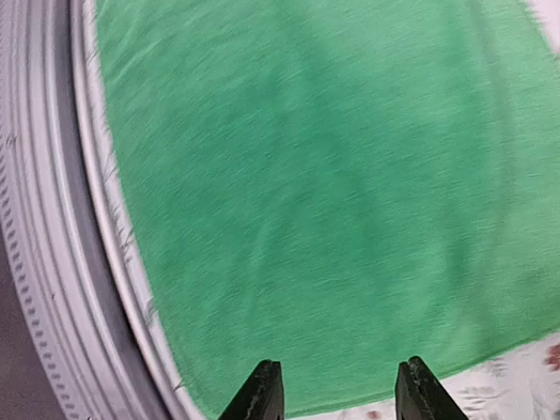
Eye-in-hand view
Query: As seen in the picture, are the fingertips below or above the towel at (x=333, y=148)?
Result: below
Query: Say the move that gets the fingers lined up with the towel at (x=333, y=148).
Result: 1 mm left, 22 mm up
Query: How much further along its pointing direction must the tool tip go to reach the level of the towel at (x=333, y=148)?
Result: 126 mm
